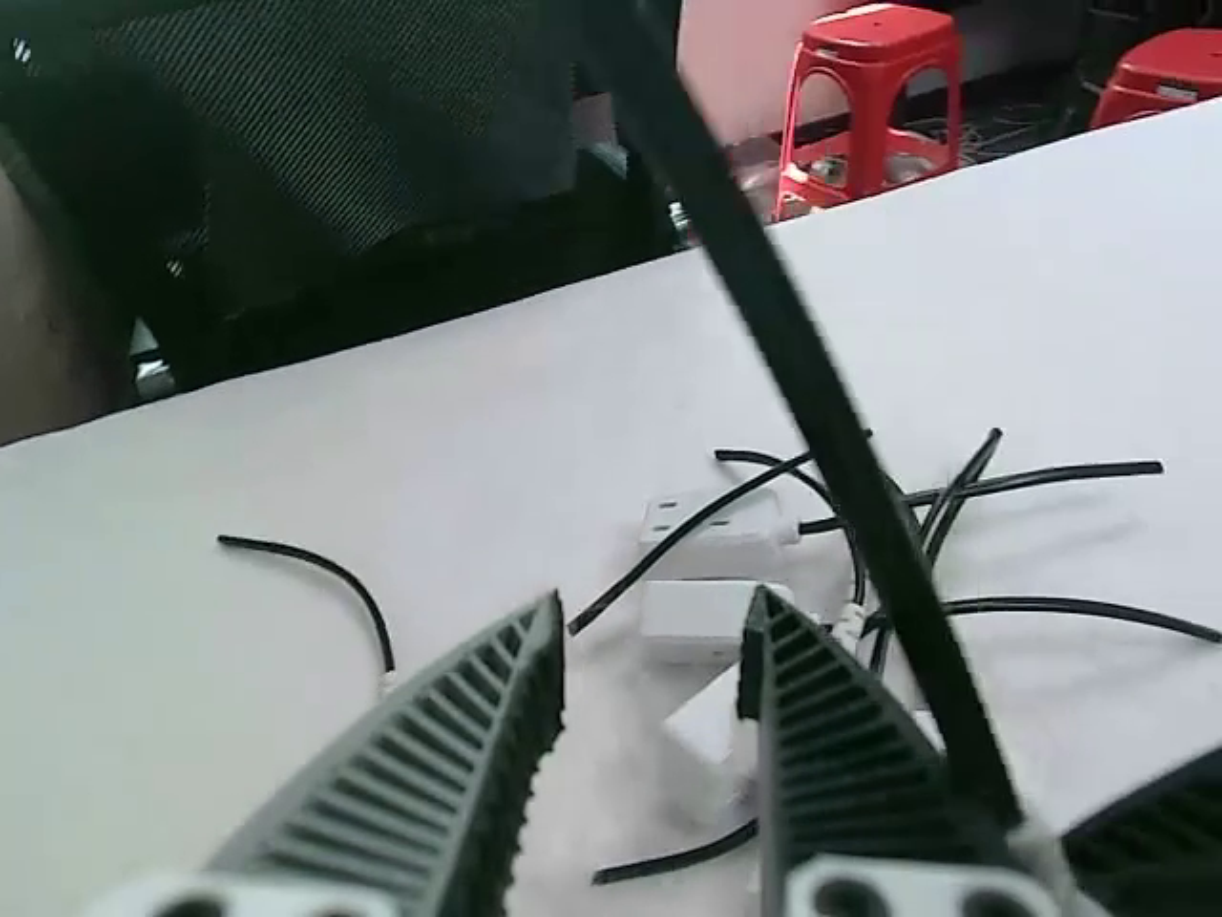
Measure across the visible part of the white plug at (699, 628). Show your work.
Physical size ~ 2.5 cm
Edge pixels: (699, 581), (699, 661)
Size in pixels = 661 - 581 = 80 px
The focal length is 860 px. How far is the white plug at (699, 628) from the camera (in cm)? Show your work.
Distance from the camera = focal length * physical size / size in pixels = 860 * 2.5 / 80 = 26.9 cm
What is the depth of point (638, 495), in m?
0.34
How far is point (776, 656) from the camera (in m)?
0.11
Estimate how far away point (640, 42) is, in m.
0.07
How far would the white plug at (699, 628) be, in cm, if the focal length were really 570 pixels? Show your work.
Distance from the camera = focal length * physical size / size in pixels = 570 * 2.5 / 80 = 17.8 cm
